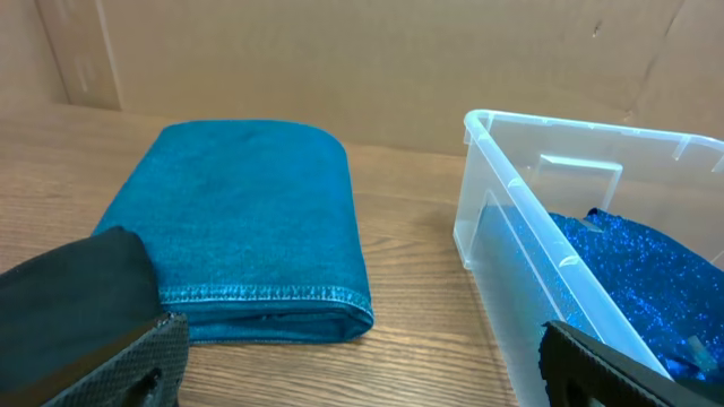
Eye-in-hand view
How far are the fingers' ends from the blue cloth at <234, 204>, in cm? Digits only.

25.3

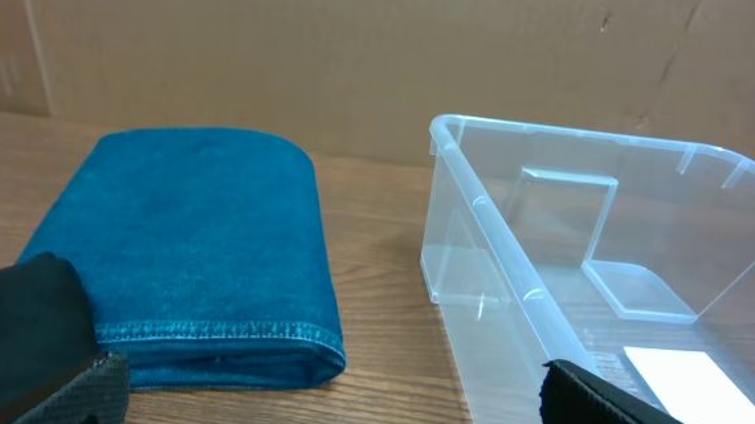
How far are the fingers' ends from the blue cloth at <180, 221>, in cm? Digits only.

26.0

